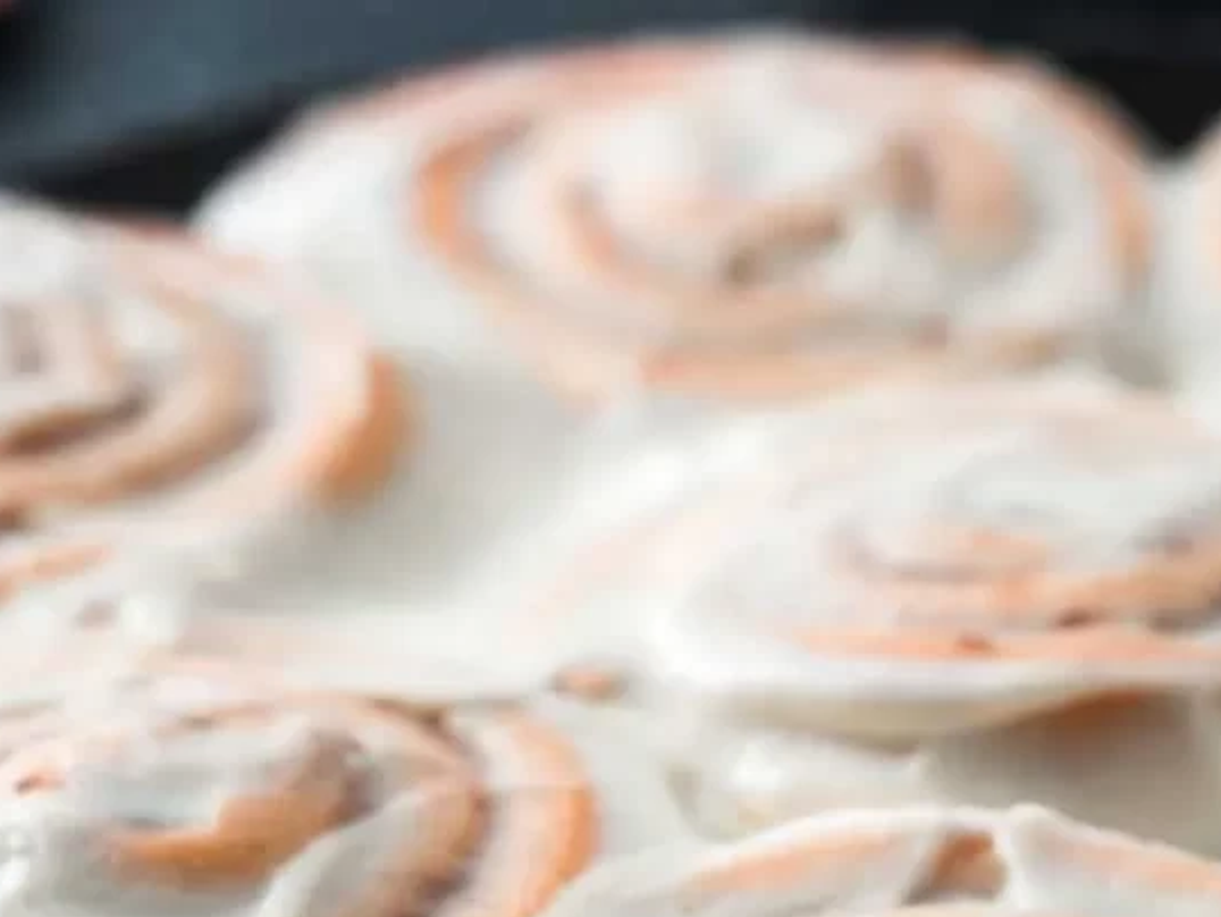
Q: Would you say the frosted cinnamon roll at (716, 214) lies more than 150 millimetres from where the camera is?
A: yes
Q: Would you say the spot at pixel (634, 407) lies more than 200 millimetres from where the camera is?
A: yes
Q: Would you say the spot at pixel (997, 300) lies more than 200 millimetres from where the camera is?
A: yes
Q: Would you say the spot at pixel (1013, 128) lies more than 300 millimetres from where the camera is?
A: yes
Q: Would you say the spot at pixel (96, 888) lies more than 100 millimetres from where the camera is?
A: yes
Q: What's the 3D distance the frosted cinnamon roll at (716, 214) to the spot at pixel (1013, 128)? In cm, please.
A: approximately 3.5 centimetres
